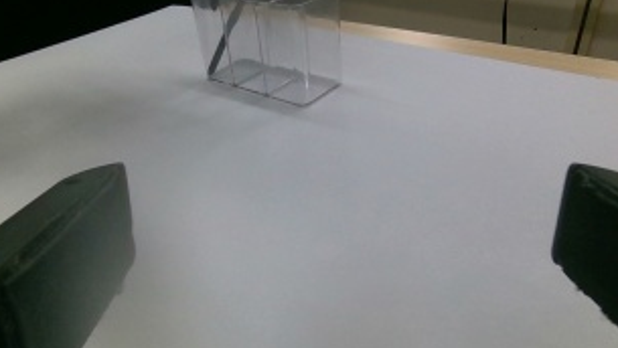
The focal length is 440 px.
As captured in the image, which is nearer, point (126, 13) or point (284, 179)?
point (284, 179)

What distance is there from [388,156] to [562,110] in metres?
0.147

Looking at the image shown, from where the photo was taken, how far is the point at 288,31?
1.078ft

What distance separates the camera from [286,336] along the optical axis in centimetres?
19.4

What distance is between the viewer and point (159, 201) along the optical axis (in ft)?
0.908

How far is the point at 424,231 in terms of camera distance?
0.239 m

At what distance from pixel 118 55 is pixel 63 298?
0.506 meters

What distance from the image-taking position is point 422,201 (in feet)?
0.852

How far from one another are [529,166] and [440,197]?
0.067 m

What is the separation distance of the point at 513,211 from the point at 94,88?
0.390 metres

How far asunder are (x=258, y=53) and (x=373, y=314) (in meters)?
0.239

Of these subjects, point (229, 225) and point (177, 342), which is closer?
point (177, 342)

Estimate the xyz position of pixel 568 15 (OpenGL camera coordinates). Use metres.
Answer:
(0.774, 0.476, -1.292)

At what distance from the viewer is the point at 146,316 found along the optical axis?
207 millimetres

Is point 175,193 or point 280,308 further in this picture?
point 175,193

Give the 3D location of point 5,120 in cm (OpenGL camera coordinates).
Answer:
(-27.2, 4.8, -38.5)

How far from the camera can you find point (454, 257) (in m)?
0.223

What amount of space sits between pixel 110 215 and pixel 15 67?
539 mm

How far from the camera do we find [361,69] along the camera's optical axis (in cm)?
42.0

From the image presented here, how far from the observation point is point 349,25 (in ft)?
1.971

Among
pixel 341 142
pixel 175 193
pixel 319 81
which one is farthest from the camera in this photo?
pixel 319 81

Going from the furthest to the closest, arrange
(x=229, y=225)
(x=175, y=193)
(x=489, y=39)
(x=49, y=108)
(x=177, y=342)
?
(x=489, y=39) → (x=49, y=108) → (x=175, y=193) → (x=229, y=225) → (x=177, y=342)

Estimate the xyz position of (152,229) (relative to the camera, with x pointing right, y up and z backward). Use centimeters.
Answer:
(-9.0, -3.2, -25.5)
